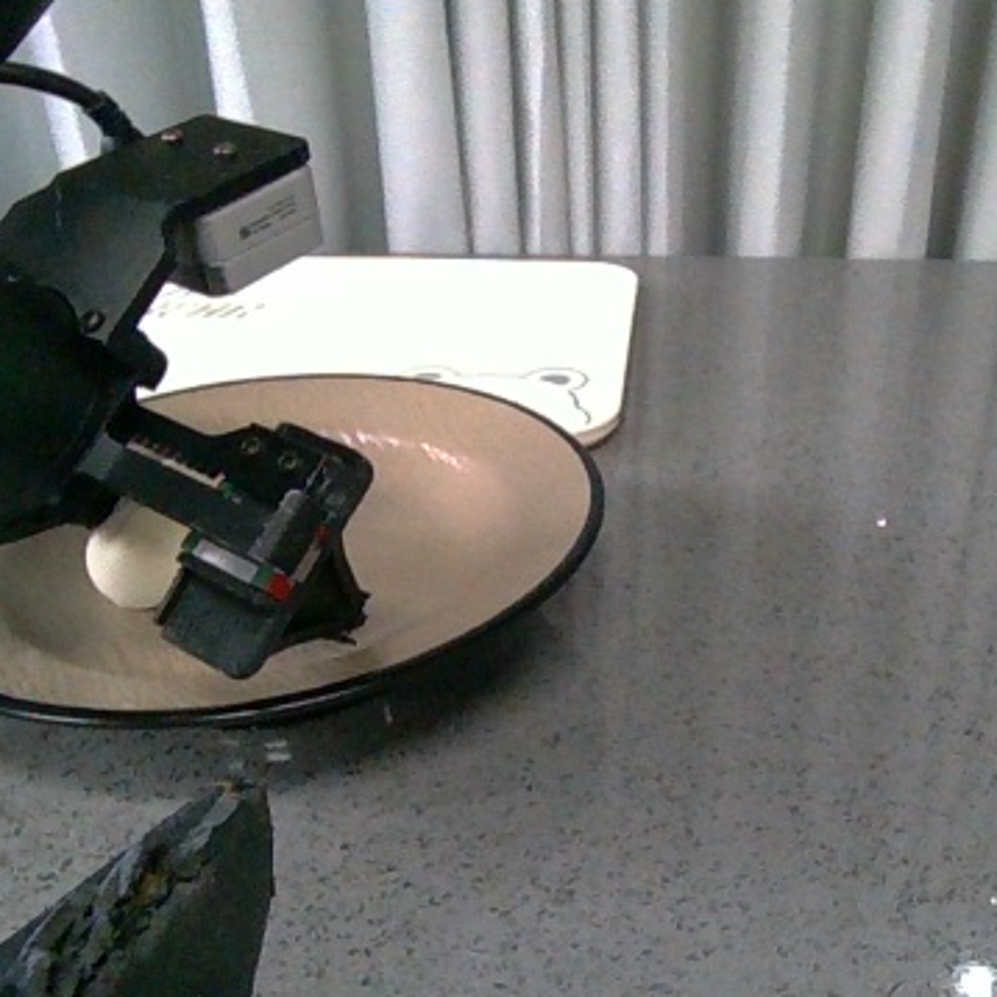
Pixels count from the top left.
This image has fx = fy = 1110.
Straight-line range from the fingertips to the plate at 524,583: 23cm.
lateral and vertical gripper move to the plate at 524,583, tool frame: 3cm to the left, 10cm down.
